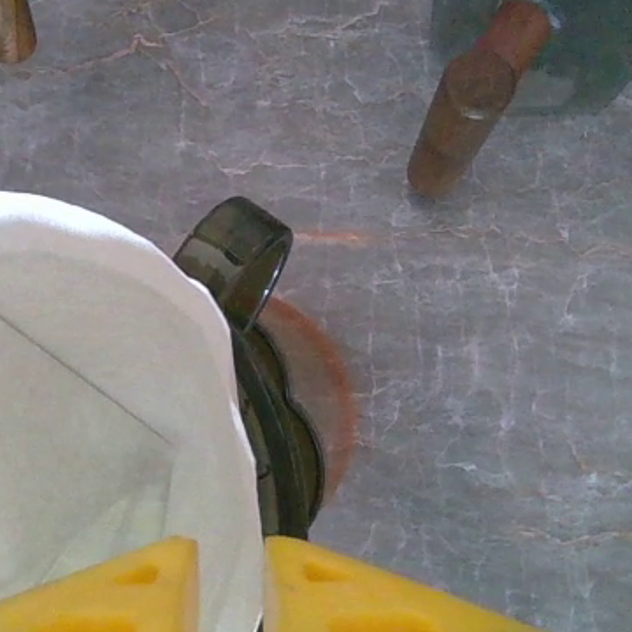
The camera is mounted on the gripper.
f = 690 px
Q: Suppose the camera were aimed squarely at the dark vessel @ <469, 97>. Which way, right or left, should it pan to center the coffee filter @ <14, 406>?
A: left
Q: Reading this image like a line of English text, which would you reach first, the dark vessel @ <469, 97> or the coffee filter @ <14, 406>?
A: the coffee filter
